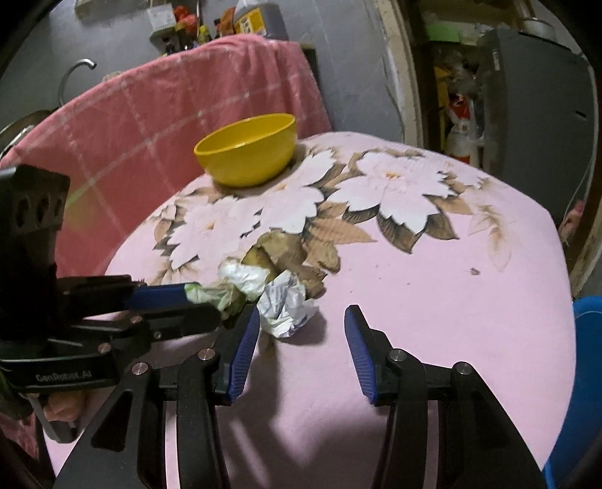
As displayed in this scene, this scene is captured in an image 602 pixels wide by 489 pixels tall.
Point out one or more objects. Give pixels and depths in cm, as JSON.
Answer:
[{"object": "crinkled white wrapper", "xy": [286, 307], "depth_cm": 12.5}]

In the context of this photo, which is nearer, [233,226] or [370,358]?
[370,358]

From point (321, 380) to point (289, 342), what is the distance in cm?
3.0

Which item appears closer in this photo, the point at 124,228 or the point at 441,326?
the point at 441,326

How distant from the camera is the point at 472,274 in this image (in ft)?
0.368

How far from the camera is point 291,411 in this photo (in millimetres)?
91

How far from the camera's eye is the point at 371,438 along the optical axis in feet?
0.237

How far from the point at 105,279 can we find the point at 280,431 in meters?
0.140

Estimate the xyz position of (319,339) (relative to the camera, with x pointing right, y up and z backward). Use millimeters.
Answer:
(11, -49, -122)

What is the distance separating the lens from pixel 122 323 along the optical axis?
0.273 ft

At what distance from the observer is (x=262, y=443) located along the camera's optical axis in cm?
8.0

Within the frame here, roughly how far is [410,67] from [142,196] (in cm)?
65.0

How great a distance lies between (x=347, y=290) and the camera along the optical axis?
0.141 m

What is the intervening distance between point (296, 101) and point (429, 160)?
1.230ft

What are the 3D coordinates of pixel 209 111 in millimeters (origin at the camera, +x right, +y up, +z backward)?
(-150, 235, -319)

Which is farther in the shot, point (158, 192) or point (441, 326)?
point (158, 192)

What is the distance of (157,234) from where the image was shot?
0.233 metres

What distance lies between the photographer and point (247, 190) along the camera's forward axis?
275 millimetres
